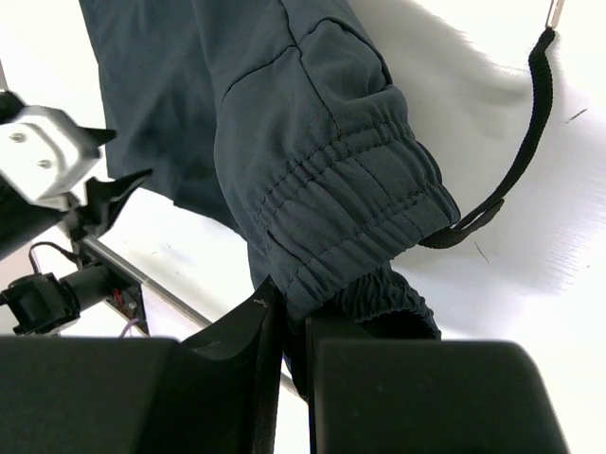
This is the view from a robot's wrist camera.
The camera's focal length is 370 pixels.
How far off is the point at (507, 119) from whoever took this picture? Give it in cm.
21.2
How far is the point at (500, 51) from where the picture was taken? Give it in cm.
20.2
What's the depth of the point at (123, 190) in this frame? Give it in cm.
32.6
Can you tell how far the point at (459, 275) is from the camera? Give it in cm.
26.4
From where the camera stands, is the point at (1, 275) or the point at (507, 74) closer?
point at (507, 74)
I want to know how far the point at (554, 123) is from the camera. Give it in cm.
20.0
